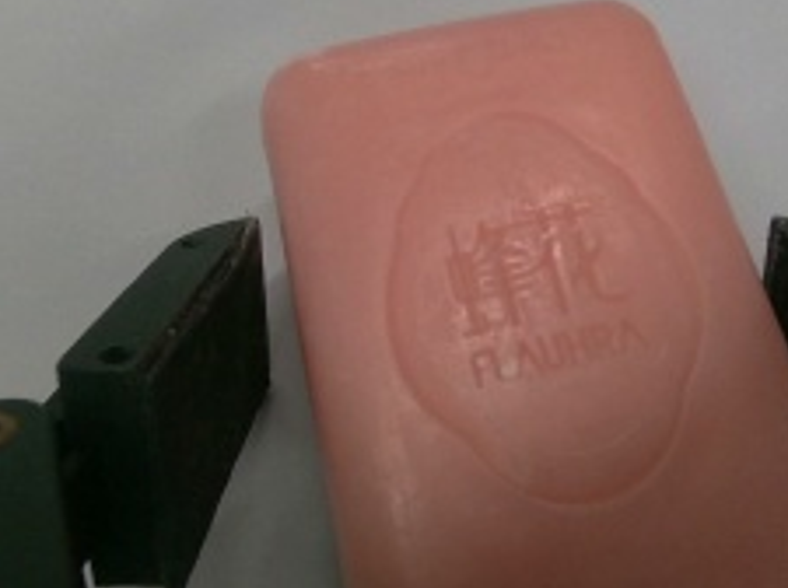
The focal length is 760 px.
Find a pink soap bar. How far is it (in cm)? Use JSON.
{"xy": [586, 491], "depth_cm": 7.4}
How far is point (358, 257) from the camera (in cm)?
8.2
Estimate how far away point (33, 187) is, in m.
0.115
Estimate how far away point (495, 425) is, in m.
0.076
